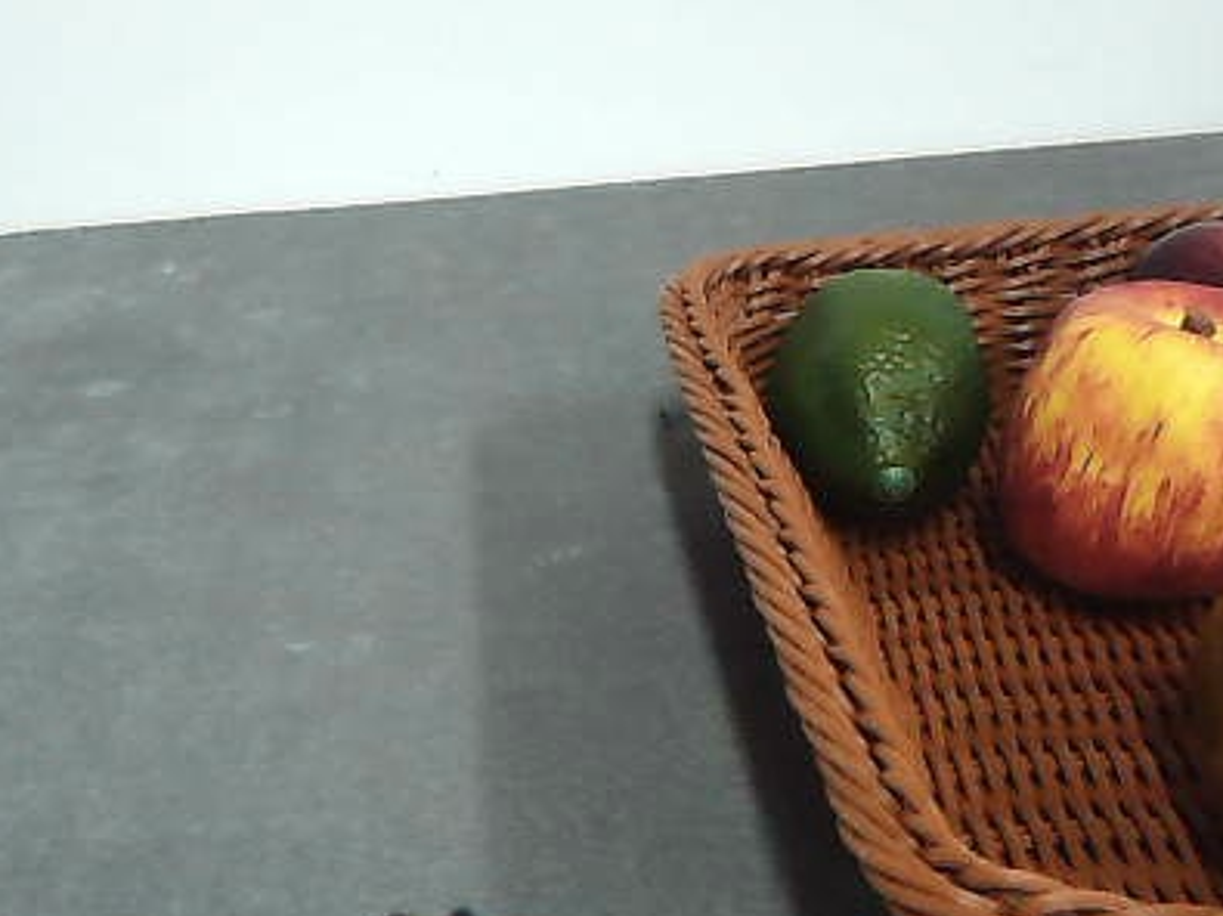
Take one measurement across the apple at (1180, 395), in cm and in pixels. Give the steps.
True size ≈ 7.4 cm
Edge pixels: (1137, 594), (1205, 286)
Size in the image = √((1205 - 1137)² + (594 - 286)²) = 315 px
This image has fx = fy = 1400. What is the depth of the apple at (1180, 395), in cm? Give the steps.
Distance from the camera = focal length · true size / size in the image = 1400 · 7.4 / 315 = 32.9 cm
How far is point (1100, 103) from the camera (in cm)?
68.3
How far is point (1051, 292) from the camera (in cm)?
41.4
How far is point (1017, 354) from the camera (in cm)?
41.7
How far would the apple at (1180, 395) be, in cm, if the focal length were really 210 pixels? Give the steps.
Distance from the camera = focal length · true size / size in the image = 210 · 7.4 / 315 = 4.9 cm
